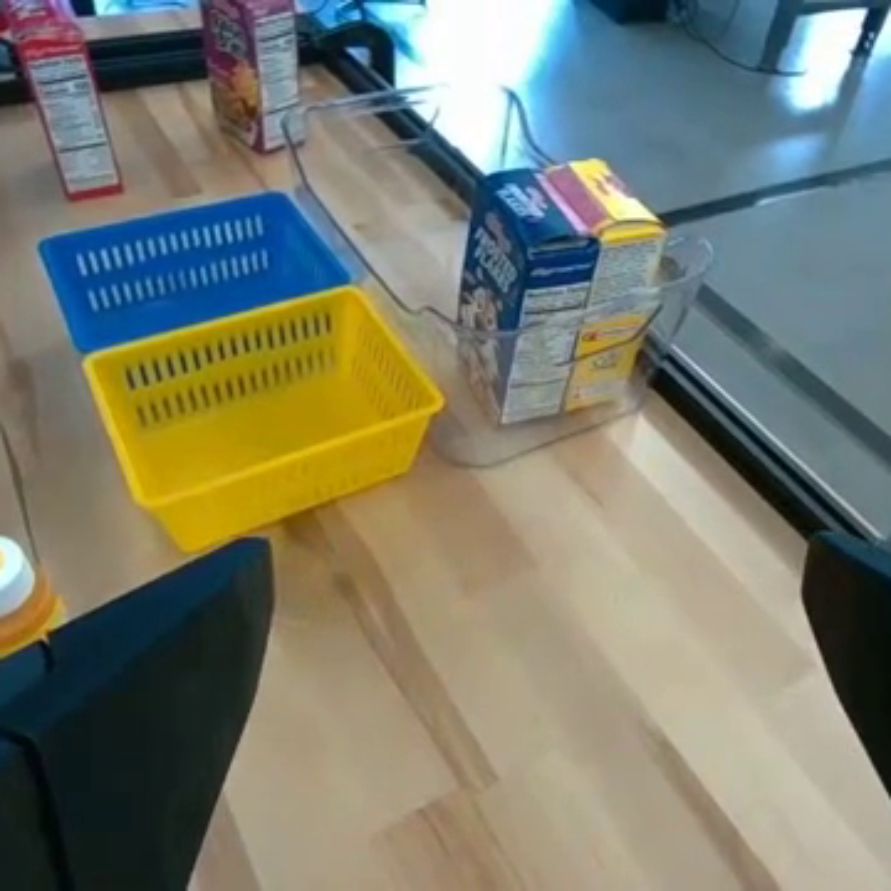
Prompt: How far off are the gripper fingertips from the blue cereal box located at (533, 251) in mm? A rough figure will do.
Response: It measures 298 mm.

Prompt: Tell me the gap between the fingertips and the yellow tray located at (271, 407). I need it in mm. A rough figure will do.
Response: Something like 384 mm.

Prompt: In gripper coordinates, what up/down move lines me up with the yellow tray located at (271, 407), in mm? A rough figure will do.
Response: Shift 88 mm down.

